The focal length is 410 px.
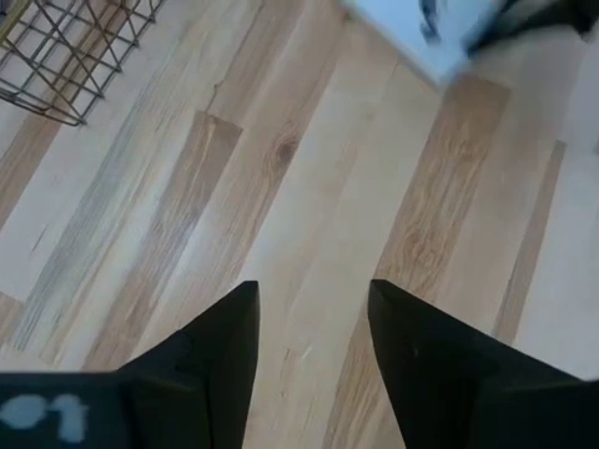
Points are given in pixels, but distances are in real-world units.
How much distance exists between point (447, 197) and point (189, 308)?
0.204 meters

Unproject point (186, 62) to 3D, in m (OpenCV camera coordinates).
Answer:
(-0.090, -0.129, 0.318)

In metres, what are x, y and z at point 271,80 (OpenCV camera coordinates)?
(-0.023, -0.113, 0.317)

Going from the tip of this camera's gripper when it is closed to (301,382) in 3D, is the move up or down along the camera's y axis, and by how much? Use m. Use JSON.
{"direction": "down", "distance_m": 0.087}

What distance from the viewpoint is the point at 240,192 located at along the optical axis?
29.8 cm

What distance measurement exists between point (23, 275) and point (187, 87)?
0.607 ft

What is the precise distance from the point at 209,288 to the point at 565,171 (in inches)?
10.98

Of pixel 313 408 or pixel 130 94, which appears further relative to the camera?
pixel 130 94

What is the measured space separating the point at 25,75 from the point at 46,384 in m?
0.365

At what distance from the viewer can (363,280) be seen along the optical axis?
28.9 cm

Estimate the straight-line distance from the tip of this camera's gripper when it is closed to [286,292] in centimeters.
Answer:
17.9

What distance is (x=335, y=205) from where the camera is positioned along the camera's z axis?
0.981 ft

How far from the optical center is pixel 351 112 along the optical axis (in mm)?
314

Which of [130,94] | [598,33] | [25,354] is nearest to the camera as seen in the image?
[25,354]

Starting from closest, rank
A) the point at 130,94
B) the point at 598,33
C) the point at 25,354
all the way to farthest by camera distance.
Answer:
the point at 25,354, the point at 130,94, the point at 598,33

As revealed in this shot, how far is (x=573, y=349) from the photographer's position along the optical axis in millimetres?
286

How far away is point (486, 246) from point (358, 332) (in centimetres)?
11.2

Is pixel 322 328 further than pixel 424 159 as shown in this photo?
No

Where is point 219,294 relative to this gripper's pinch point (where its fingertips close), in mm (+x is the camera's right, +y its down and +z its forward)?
(-62, 30, 174)

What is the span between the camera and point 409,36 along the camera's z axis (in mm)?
326

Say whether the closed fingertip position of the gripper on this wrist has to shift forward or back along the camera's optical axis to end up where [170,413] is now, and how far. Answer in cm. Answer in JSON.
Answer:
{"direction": "back", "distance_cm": 6.8}

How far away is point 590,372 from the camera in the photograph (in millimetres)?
283

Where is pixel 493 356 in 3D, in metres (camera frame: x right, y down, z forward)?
(0.031, 0.021, 0.066)

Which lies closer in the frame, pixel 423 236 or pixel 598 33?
pixel 423 236

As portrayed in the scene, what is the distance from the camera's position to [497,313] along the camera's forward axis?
11.35 inches

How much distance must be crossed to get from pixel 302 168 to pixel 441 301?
0.137 metres

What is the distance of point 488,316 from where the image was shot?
0.288m
